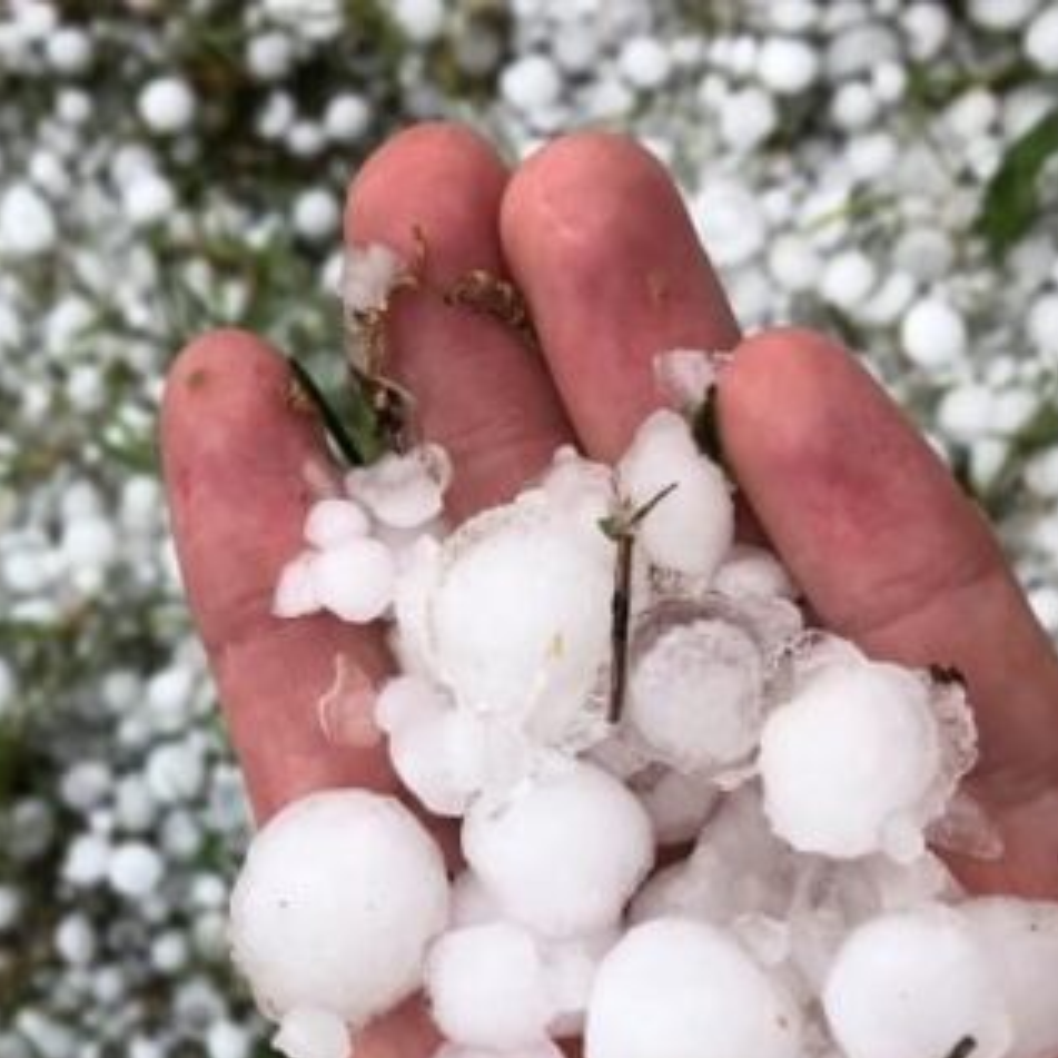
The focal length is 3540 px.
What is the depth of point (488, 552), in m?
0.351
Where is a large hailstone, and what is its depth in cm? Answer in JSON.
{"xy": [522, 612], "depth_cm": 34.6}
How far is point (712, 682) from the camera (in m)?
0.347
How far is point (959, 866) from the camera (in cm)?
35.1
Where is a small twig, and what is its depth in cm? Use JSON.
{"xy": [622, 599], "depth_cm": 34.3}
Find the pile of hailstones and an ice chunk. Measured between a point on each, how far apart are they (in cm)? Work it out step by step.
Pile of hailstones: pixel (645, 856), depth ~ 34.9 cm
Ice chunk: pixel (338, 906), depth ~ 34.4 cm
Gap in the image plane ~ 3.1 cm
Depth gap = 34.9 - 34.4 = 0.5 cm
Straight-line distance = sqrt(gap in the image plane**2 + depth gap**2) = sqrt(3.1**2 + 0.5**2) = 3.1 cm
